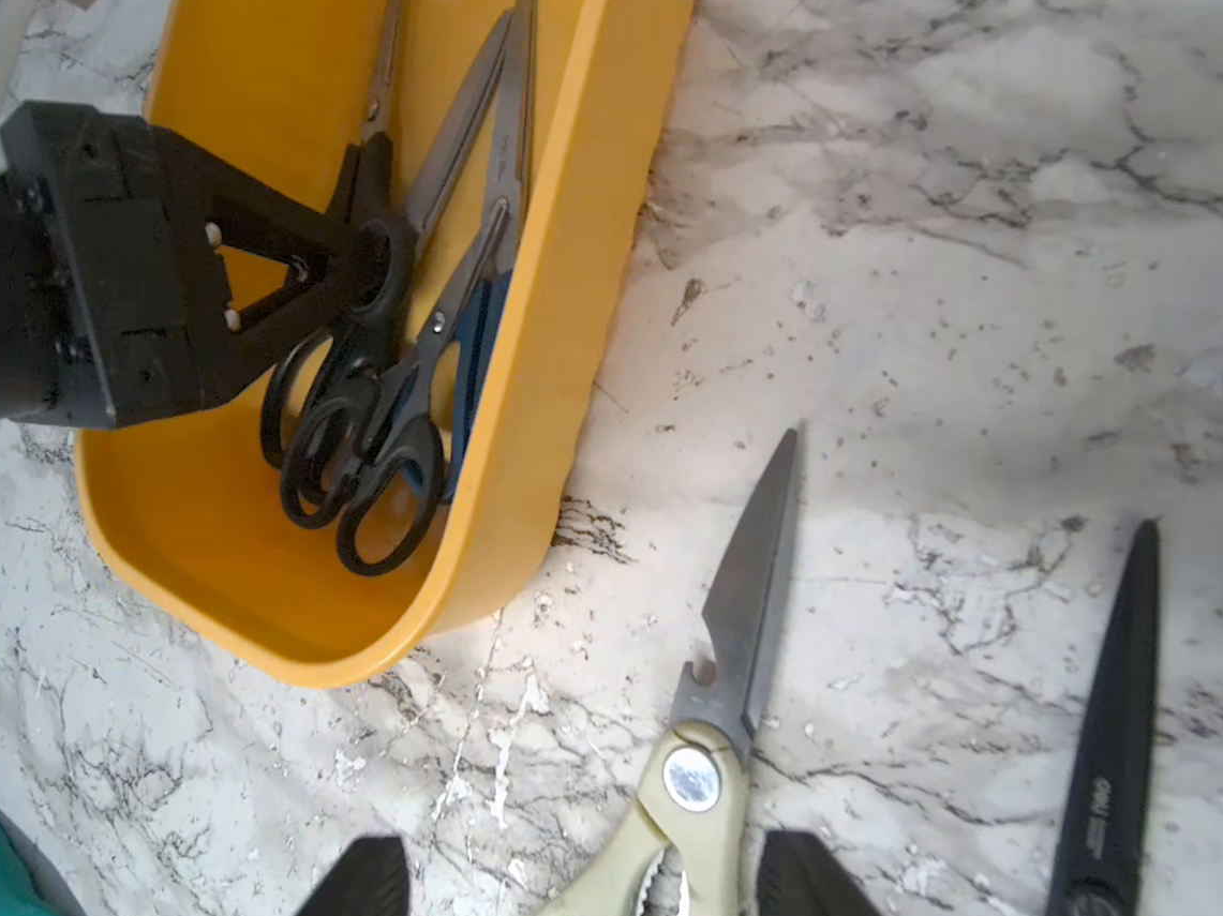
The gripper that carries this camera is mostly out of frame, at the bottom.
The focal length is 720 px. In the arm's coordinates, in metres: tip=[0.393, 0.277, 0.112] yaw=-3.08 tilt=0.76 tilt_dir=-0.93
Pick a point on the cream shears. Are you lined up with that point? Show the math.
Cream shears: pixel (691, 781)
Where the gripper would land if lowered straight down: (746, 745)
Offset right in the picture ≈ -0.013 m
Offset up in the picture ≈ -0.009 m
Picture right, in the arm's axes = (cos(yaw), sin(yaw)) = (cos(-3.08), sin(-3.08)) = (-0.998, -0.062)
Picture up, in the arm's axes = (-sin(yaw), cos(yaw)) = (0.062, -0.998)
Move = offset right × picture right + offset up × picture up = -0.013 × (-0.998, -0.062) + (-0.009) × (0.062, -0.998) = (0.012, 0.010) m
New position = tip + move = (0.393, 0.277) + (0.012, 0.010) = (0.405, 0.287) m
Length of the move = √(0.012² + 0.010²) = 0.016 m
Lined up (within 0.02 m)? 0.016 < 0.02, so yes
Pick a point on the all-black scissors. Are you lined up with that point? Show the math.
All-black scissors: pixel (1109, 781)
Where the gripper would land if lowered straight down: (746, 745)
Offset right in the picture ≈ 0.075 m
Offset up in the picture ≈ -0.001 m
Picture right, in the arm's axes = (cos(yaw), sin(yaw)) = (cos(-3.08), sin(-3.08)) = (-0.998, -0.062)
Picture up, in the arm's axes = (-sin(yaw), cos(yaw)) = (0.062, -0.998)
Move = offset right × picture right + offset up × picture up = 0.075 × (-0.998, -0.062) + (-0.001) × (0.062, -0.998) = (-0.075, -0.004) m
New position = tip + move = (0.393, 0.277) + (-0.075, -0.004) = (0.318, 0.273) m
Length of the move = √((-0.075)² + (-0.004)²) = 0.075 m
Lined up (within 0.02 m)? 0.075 ≥ 0.02, so no
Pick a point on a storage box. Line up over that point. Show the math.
Storage box: pixel (195, 502)
Where the gripper would land if lowered straight down: (746, 745)
Offset right in the picture ≈ -0.166 m
Offset up in the picture ≈ 0.060 m
Picture right, in the arm's axes = (cos(yaw), sin(yaw)) = (cos(-3.08), sin(-3.08)) = (-0.998, -0.062)
Picture up, in the arm's axes = (-sin(yaw), cos(yaw)) = (0.062, -0.998)
Move = offset right × picture right + offset up × picture up = -0.166 × (-0.998, -0.062) + 0.060 × (0.062, -0.998) = (0.169, -0.050) m
New position = tip + move = (0.393, 0.277) + (0.169, -0.050) = (0.562, 0.227) m
Length of the move = √(0.169² + (-0.050)²) = 0.176 m
Lined up before the move (within 0.02 m)? 0.176 ≥ 0.02, so no
